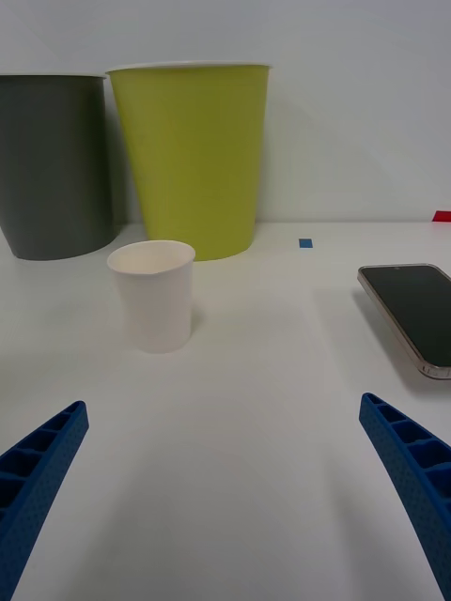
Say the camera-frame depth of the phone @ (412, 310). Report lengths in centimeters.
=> 30.1 cm
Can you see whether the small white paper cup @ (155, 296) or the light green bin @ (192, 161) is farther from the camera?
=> The light green bin
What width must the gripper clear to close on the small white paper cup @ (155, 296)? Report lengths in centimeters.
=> 6.0 cm
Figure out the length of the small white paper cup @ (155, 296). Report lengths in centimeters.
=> 10.0 cm
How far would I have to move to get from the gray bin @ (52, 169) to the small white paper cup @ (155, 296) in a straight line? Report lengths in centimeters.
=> 29.1 cm
